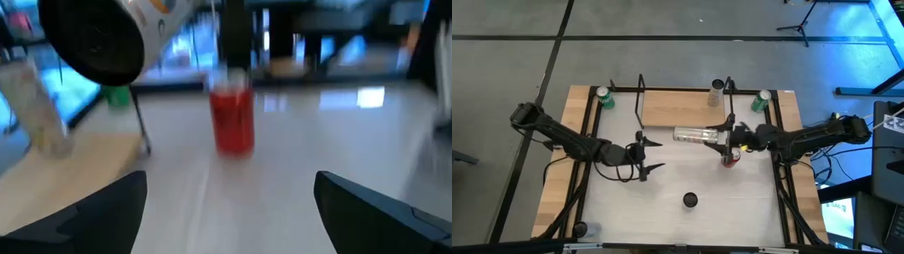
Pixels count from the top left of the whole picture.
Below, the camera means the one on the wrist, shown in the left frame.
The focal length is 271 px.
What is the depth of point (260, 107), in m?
0.545
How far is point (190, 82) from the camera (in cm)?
66.9
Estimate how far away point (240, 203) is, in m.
0.359
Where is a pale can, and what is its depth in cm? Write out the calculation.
Position in the image: (31, 106)
Edges: (9, 62), (58, 157)
Size in pixels = √((58 − 9)² + (157 − 62)²) = 107 px
Actual size ≈ 15.2 cm
Depth = focal length × actual size / size in pixels = 271 × 15.2 / 107 = 38.5 cm
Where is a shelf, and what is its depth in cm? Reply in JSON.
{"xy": [45, 181], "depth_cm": 38.6}
